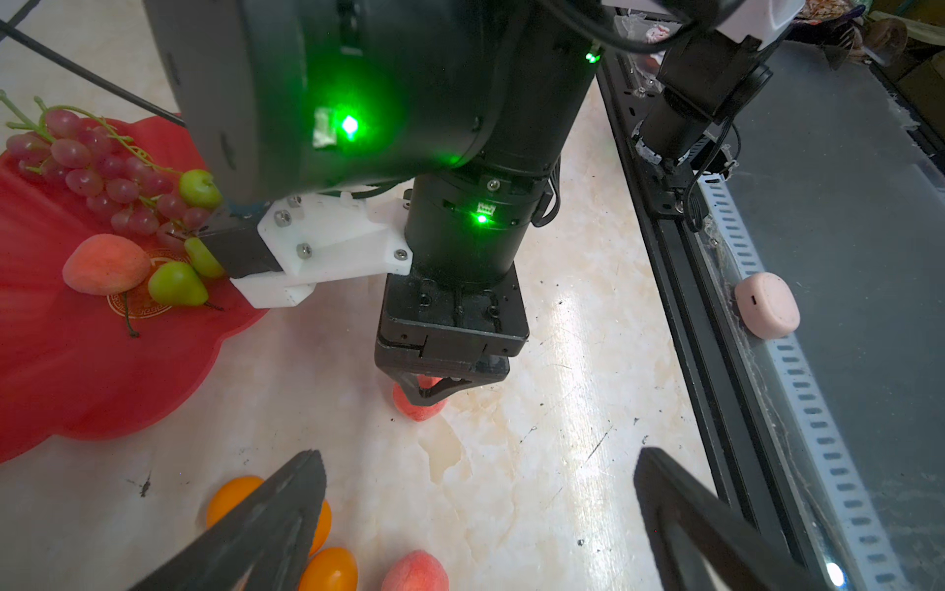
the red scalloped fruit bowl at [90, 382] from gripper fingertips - 29.8 cm
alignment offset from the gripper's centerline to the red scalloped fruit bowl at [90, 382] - left 26.5 cm; down 7.3 cm
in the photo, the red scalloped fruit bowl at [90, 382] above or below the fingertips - above
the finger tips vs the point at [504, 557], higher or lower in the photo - higher
